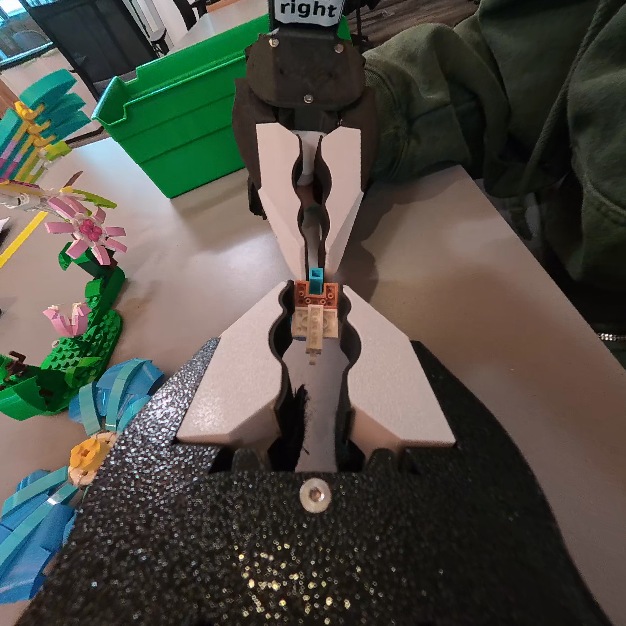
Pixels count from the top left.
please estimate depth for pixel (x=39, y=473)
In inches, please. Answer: From the lens, pixel (x=39, y=473) is about 6.3 inches away.
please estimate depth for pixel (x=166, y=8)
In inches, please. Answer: From the lens, pixel (x=166, y=8) is about 186.5 inches away.
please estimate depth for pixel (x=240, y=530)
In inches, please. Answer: From the lens, pixel (x=240, y=530) is about 1.8 inches away.
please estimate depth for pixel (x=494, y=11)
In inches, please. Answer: From the lens, pixel (x=494, y=11) is about 8.4 inches away.
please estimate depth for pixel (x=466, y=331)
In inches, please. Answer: From the lens, pixel (x=466, y=331) is about 6.5 inches away.
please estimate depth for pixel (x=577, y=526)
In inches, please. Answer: From the lens, pixel (x=577, y=526) is about 4.2 inches away.
